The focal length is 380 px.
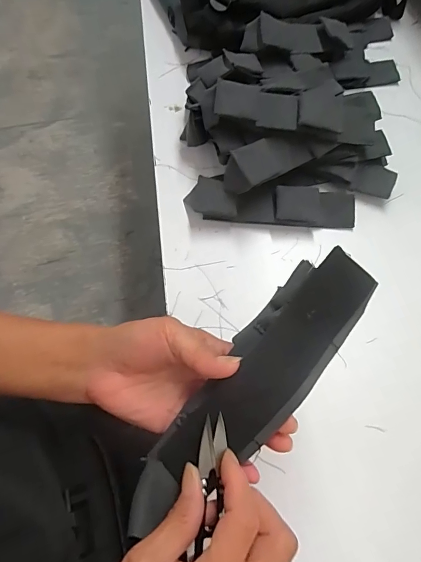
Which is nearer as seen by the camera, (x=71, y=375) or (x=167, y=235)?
(x=71, y=375)

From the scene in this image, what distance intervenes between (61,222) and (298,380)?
1357 mm

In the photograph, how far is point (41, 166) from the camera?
1.59m

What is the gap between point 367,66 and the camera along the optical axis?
1.747 feet

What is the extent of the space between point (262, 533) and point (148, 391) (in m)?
0.11

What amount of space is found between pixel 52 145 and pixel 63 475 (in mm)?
1575

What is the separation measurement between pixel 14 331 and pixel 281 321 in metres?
0.19

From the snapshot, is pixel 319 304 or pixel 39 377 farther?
pixel 39 377

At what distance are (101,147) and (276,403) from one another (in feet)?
5.05

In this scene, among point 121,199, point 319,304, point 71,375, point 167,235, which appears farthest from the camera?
point 121,199

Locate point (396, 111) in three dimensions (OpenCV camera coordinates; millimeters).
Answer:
(261, -238, 505)

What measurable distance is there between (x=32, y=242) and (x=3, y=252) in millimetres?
113

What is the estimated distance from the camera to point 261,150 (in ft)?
1.38

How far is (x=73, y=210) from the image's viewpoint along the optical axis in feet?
4.72

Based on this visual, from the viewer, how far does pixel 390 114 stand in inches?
19.62

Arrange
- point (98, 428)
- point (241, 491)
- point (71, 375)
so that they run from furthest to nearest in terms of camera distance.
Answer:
point (98, 428)
point (71, 375)
point (241, 491)

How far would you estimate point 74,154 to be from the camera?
61.27 inches

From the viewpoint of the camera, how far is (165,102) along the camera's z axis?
54.1 cm

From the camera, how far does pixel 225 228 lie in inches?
18.55

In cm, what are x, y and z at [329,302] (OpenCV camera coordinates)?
(7.8, 1.3, 24.9)

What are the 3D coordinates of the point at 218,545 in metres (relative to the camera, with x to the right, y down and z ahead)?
(0.004, 0.127, 0.203)

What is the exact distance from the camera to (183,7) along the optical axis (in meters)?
0.54

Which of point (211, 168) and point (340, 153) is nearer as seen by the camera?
point (340, 153)
